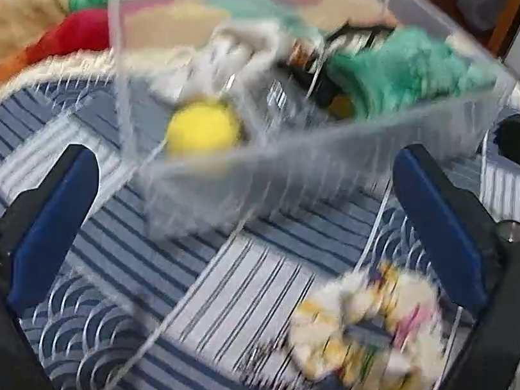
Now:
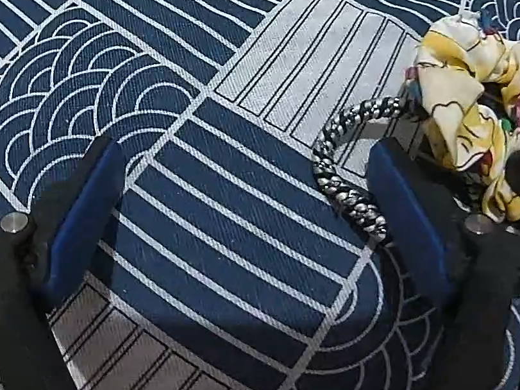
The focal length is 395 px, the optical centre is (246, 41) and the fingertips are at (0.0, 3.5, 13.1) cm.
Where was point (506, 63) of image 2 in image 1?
[382, 303]
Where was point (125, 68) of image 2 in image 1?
[100, 315]
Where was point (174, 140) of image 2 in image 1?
[136, 365]
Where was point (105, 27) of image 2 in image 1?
[82, 279]
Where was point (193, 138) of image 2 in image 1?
[150, 364]
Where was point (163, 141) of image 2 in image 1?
[129, 365]
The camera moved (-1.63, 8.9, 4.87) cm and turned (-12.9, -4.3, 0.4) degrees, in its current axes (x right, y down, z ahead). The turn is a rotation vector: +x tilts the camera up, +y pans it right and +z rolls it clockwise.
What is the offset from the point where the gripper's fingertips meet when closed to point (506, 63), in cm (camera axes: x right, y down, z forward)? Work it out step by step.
Same point in image 1: (382, 303)
Lens distortion: too large to triangulate
Depth by eye ≈ 11.6 cm
Right of the camera ≈ 9.1 cm
Down from the camera ≈ 0.7 cm
Offset = (right, down, depth) - fingertips = (9.1, 0.7, 11.6) - (0.0, 3.5, 13.1) = (9.1, -2.8, -1.5) cm
Between the fingers? no
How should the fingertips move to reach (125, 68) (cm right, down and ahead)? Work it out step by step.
Same point in image 1: (100, 315)
Lens distortion: too large to triangulate
Depth by eye ≈ 13.8 cm
Right of the camera ≈ -4.4 cm
Down from the camera ≈ 1.0 cm
Offset = (right, down, depth) - fingertips = (-4.4, 1.0, 13.8) - (0.0, 3.5, 13.1) = (-4.4, -2.5, 0.7) cm
Between the fingers? no
